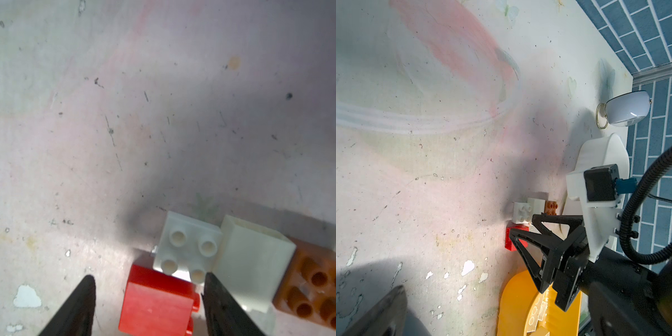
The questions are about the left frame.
### In the wrist camera image, what side-to-side and up-down translation aligns the tool tip with the red lego @ (158,299)? (in m) Leave out the unit. Use signs: + is right and up.
[+0.008, -0.019]

### Where does the brown lego @ (321,282) sit laterally compared with the fingertips? (in m) Leave out the unit. Positive means right.
+0.083

